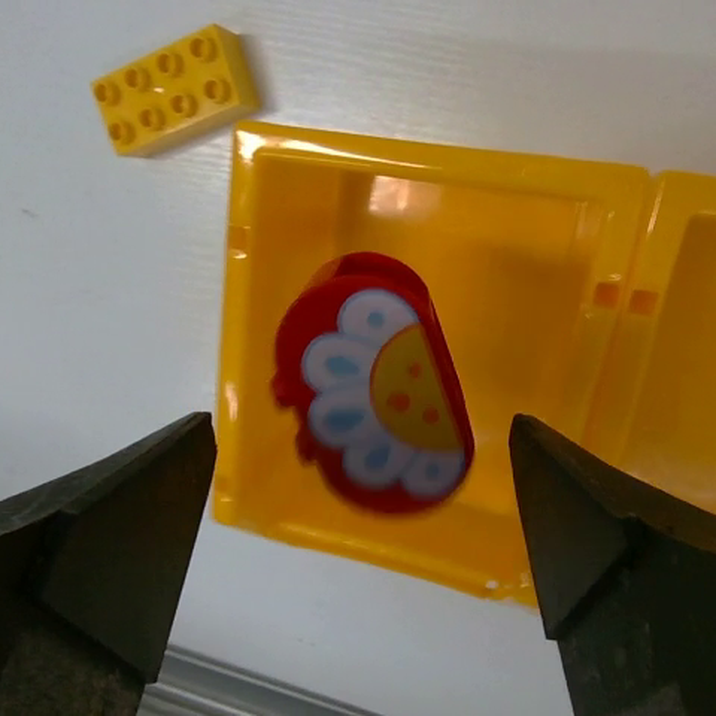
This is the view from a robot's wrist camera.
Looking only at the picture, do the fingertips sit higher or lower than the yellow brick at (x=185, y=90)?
Lower.
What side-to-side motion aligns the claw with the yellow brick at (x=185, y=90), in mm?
Left 75 millimeters.
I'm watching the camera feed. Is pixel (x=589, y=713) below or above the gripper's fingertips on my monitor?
Below.
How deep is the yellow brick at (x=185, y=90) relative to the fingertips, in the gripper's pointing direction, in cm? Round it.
15 centimeters.
